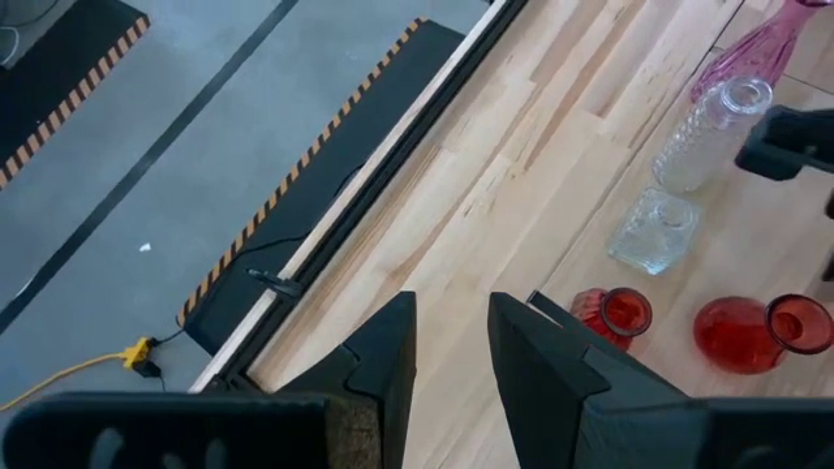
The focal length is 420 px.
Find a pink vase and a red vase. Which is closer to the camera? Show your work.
Pink vase: pixel (757, 57), depth ≈ 39.9 cm
Red vase: pixel (748, 331), depth ≈ 33.3 cm
Comparison: 33.3 < 39.9
Answer: red vase
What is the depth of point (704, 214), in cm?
43.7
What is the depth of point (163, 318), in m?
1.496
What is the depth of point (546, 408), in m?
0.071
